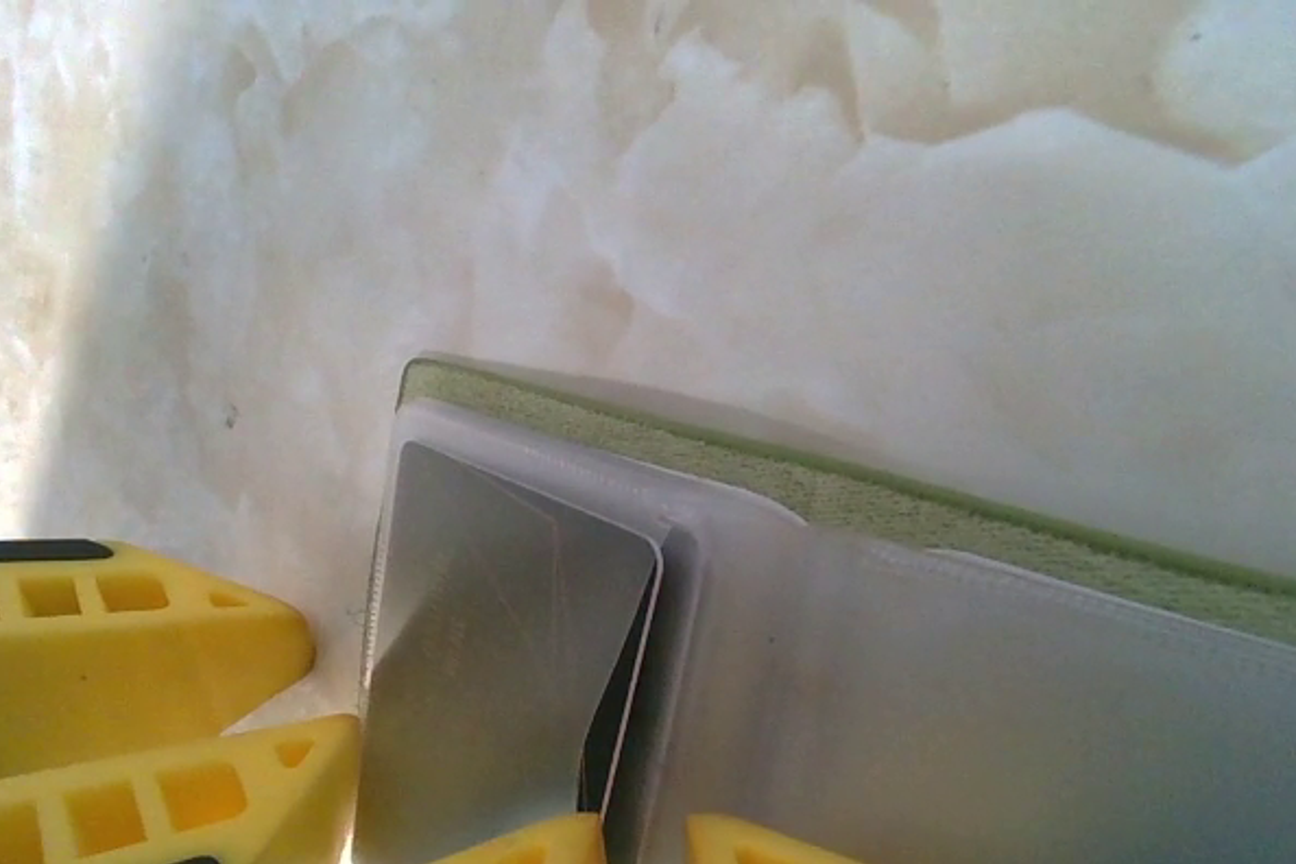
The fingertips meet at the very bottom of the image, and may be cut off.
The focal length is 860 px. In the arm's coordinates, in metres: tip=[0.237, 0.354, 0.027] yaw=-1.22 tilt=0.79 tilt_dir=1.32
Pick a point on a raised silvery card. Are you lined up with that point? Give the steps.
Raised silvery card: pixel (496, 657)
Spot straight below the gripper: (707, 824)
Offset right in the image ~ -0.037 m
Offset up in the image ~ 0.016 m
Image right, in the arm's axes = (cos(yaw), sin(yaw)) = (cos(-1.22), sin(-1.22)) = (0.344, -0.939)
Image up, in the arm's axes = (-sin(yaw), cos(yaw)) = (0.939, 0.344)
Move = offset right * image right + offset up * image up = -0.037 * (0.344, -0.939) + 0.016 * (0.939, 0.344) = (0.002, 0.040) m
New position = tip + move = (0.237, 0.354) + (0.002, 0.040) = (0.239, 0.394) m
Length of the move = sqrt(0.002**2 + 0.040**2) = 0.040 m
Lined up (within 0.02 m)? 0.040 >= 0.02, so no
